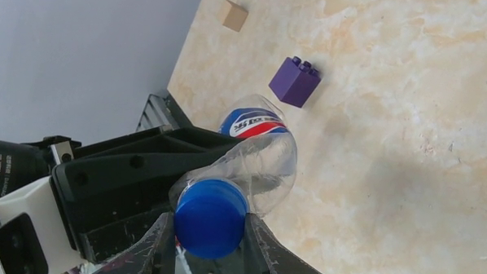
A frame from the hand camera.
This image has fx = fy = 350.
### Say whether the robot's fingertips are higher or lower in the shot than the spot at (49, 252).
In the shot, the robot's fingertips appear higher than the spot at (49, 252).

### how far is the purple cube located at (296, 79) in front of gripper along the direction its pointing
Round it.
23 centimetres in the pointing direction.

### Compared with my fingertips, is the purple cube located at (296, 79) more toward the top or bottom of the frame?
The purple cube located at (296, 79) is closer to the top edge than the fingertips.

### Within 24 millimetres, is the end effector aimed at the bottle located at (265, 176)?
No

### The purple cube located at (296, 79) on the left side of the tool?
No

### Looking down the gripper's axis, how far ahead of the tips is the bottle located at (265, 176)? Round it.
4 centimetres from the fingertips.

